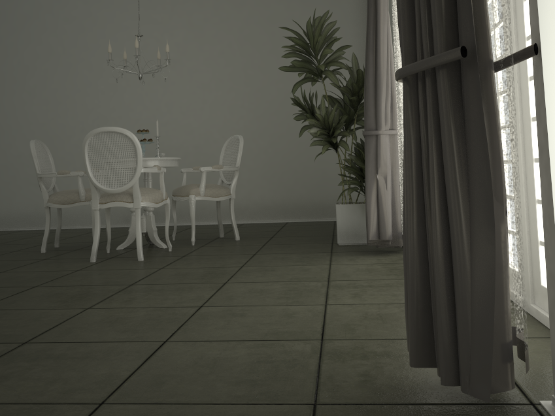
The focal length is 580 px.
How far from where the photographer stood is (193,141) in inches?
305

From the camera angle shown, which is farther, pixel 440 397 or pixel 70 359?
pixel 70 359

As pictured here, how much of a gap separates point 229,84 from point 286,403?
6.39 metres

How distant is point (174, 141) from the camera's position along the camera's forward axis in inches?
306

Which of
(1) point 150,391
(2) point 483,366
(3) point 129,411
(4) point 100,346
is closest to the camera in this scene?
(2) point 483,366

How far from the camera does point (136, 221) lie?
464 cm

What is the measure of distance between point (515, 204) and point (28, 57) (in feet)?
25.7

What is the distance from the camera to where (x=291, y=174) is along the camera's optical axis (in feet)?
25.1

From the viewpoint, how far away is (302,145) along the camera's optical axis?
7600mm

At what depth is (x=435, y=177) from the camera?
1639mm

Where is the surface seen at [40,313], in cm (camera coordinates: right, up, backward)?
(-117, -52, -293)

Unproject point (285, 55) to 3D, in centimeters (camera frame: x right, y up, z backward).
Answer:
(7, 133, -491)

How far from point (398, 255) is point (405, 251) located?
105 inches

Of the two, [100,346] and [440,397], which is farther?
[100,346]

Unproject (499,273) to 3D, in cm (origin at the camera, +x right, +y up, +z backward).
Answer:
(60, -18, -160)

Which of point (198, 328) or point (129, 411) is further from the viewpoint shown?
point (198, 328)

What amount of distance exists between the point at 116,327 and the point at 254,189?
517cm

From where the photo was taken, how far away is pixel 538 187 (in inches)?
93.4

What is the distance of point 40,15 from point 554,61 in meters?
7.89

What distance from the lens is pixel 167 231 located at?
16.7 ft

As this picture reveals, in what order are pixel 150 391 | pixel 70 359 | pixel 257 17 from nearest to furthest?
pixel 150 391
pixel 70 359
pixel 257 17

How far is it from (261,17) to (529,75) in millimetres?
5718

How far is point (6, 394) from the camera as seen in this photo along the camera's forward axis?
1.85m
